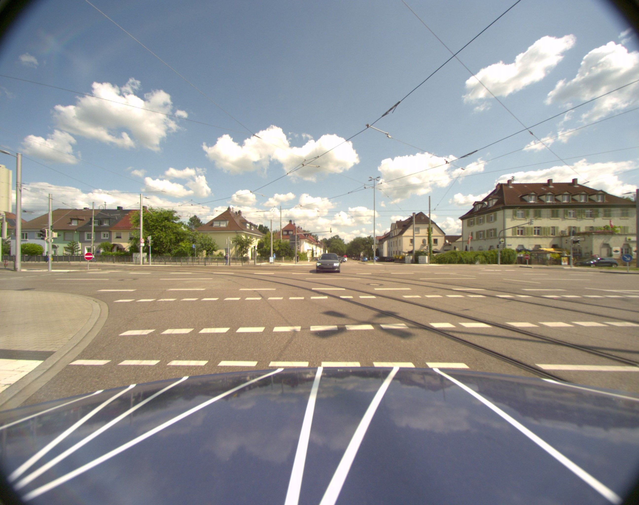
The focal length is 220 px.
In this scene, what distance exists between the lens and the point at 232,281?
1247 centimetres

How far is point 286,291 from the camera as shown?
30.6 feet

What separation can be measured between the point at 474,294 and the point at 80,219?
65998mm

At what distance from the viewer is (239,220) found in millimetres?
48208

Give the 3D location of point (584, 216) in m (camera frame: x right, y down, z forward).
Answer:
(45.97, -6.69, 39.05)

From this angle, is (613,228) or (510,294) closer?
(510,294)

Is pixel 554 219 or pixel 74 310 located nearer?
pixel 74 310

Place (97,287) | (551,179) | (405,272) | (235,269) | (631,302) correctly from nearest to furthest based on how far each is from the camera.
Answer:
(631,302)
(97,287)
(405,272)
(235,269)
(551,179)

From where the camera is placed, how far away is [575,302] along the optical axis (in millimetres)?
7073

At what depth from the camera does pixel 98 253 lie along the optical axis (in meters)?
44.0

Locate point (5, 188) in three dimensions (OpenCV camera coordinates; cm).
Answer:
(-588, -125, 419)

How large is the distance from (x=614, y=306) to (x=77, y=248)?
63555mm

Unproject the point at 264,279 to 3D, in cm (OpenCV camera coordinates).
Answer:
(-330, 143, 1320)

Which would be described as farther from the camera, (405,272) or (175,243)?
(175,243)

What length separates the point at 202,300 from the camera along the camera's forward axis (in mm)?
7763

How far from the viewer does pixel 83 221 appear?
45638mm

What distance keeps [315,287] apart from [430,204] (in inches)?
1529

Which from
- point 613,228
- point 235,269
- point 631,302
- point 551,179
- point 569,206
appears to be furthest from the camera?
point 551,179

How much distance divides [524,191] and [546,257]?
51.0ft

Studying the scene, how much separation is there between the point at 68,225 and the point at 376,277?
203 ft

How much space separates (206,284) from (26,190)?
18.8m

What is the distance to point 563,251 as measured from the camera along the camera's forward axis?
35539mm

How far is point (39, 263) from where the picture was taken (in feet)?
85.1
